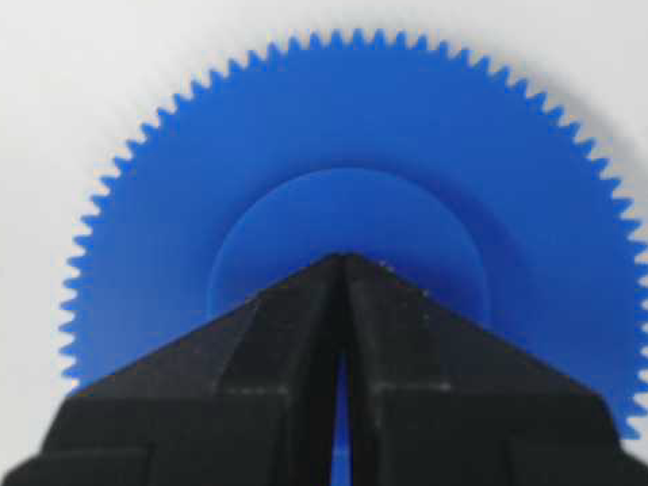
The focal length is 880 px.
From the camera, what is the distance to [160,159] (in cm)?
16.5

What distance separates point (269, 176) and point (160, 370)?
78 millimetres

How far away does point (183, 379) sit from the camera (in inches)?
3.39

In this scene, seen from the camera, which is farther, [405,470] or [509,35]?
[509,35]

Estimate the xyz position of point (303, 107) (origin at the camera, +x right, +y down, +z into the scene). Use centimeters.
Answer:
(-0.4, -2.5, 16.2)

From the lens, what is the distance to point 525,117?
0.158 metres

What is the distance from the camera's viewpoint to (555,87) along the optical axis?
155mm

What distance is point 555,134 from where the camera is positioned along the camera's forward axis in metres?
0.158

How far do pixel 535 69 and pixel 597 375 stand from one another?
0.056 m

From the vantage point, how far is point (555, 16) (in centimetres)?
15.6

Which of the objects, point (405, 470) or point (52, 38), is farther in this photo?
point (52, 38)

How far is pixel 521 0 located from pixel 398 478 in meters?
0.112

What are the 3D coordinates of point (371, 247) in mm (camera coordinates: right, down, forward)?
(9, 1, 159)

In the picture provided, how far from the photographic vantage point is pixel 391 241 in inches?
6.26

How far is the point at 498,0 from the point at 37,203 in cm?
9.5

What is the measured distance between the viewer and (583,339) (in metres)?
0.158

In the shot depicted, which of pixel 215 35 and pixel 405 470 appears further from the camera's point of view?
pixel 215 35

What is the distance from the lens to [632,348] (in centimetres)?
15.8

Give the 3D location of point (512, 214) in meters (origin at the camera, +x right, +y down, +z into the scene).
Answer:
(0.034, -0.005, 0.158)

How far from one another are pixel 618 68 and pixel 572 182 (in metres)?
0.021
